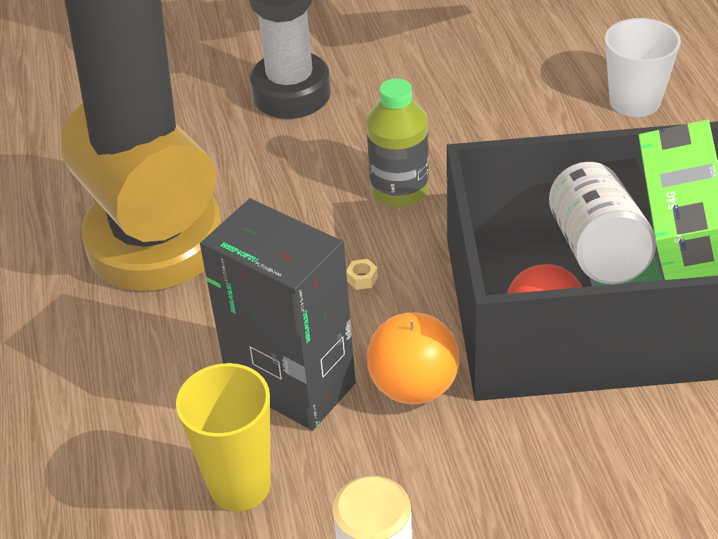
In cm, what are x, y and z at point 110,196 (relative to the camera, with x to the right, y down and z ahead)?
(-21.9, -6.4, 113.2)

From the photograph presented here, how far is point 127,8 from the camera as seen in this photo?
1.034 meters

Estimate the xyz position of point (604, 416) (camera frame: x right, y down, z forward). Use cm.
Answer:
(20.6, 12.4, 108.0)

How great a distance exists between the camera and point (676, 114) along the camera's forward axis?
1.359m

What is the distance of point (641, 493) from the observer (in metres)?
1.024

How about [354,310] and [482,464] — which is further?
[354,310]

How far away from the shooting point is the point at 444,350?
1061 millimetres

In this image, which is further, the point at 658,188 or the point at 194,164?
the point at 194,164

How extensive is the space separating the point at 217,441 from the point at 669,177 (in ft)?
1.423

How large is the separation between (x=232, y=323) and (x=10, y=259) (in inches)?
12.42

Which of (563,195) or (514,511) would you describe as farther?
(563,195)

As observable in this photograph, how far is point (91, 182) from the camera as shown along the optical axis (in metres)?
1.157

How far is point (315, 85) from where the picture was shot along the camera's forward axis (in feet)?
4.501

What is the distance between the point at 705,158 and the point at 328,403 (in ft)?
1.236

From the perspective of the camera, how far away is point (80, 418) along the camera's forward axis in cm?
110.8

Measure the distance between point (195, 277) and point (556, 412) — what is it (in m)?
0.369

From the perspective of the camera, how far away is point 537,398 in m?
1.098

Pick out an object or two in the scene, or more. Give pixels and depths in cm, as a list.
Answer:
- box (282, 308): 99.1 cm
- can (601, 223): 103.9 cm
